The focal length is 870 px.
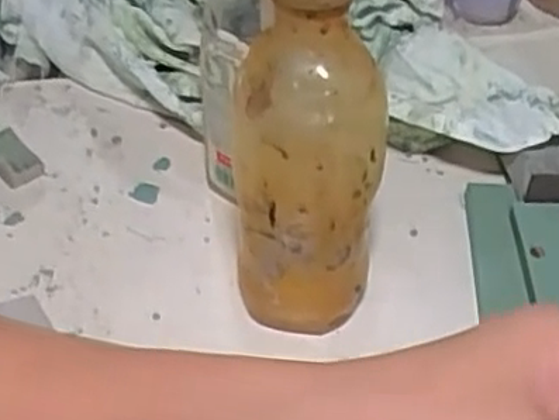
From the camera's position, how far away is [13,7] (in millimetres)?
683

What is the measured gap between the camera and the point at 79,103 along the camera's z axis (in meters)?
0.629

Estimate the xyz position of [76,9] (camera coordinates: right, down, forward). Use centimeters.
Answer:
(-14.6, -14.4, 64.2)

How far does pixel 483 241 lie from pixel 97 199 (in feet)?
0.814

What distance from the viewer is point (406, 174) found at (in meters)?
0.593

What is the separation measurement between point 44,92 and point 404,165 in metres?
0.262

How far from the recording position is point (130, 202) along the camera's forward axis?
0.559 m

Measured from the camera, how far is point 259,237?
0.439 m

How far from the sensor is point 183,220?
547 mm

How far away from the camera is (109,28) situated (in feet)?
1.986

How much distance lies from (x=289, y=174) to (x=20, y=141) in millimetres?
253

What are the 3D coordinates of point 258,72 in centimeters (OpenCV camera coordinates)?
(-1.0, -6.3, 40.9)

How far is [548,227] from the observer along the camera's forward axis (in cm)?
53.3

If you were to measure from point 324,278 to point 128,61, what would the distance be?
0.234m

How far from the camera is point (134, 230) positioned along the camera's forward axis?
54.5 centimetres

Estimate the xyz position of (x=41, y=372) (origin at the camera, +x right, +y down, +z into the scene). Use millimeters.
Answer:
(-81, 55, 296)

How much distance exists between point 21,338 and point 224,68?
223 mm
